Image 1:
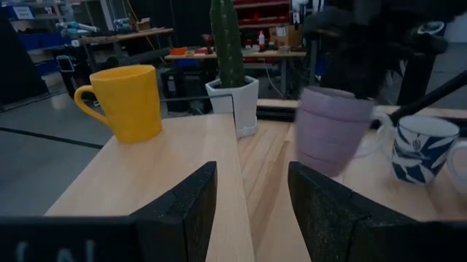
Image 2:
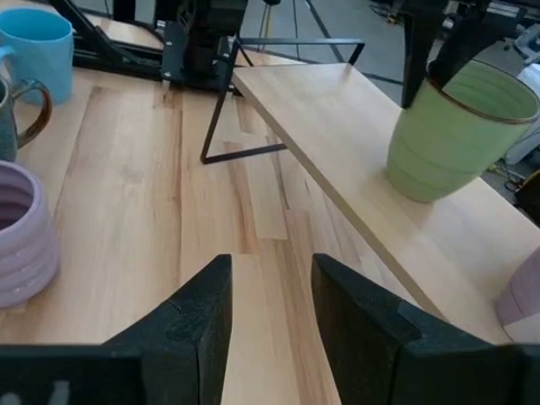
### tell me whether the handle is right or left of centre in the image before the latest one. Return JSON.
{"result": "left"}

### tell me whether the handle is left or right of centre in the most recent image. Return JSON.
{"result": "left"}

